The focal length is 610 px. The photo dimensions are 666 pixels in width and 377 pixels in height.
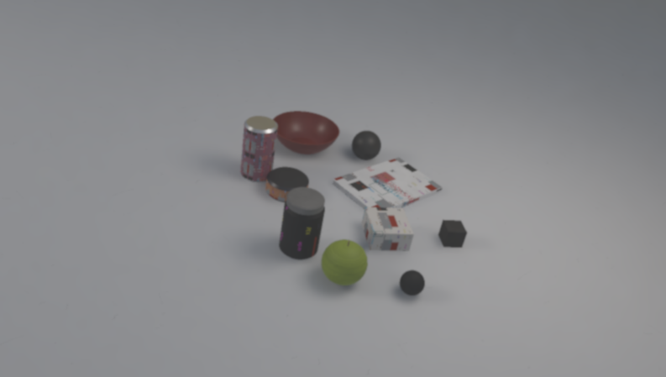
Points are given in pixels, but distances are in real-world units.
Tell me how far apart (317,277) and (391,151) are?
49.3 cm

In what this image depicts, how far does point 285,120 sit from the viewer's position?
141.5 centimetres

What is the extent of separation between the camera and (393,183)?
4.274 ft

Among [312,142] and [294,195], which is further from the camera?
[312,142]

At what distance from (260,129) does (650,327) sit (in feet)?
2.575

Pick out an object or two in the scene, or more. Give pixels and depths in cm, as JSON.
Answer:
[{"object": "can", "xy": [258, 148], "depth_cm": 120.0}, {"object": "ball", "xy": [411, 282], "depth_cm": 101.4}, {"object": "book", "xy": [387, 185], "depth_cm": 129.4}, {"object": "bowl", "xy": [306, 132], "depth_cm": 143.3}]

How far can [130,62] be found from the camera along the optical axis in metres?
1.623

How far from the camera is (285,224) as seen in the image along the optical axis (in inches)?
40.99

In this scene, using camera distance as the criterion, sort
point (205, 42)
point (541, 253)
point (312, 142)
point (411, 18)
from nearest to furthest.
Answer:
1. point (541, 253)
2. point (312, 142)
3. point (205, 42)
4. point (411, 18)

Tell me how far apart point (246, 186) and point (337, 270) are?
32.8cm

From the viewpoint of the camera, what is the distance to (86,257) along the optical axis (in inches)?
39.24

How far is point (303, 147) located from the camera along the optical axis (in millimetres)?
1316

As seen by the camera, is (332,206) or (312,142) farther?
(312,142)

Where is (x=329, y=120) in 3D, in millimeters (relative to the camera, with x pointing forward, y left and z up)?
(1417, 8, 157)

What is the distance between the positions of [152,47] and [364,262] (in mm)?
1046

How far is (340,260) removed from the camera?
39.06 inches

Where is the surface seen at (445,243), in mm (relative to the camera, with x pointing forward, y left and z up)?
(1161, -213, -105)

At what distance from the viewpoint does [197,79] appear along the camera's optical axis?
1601 mm
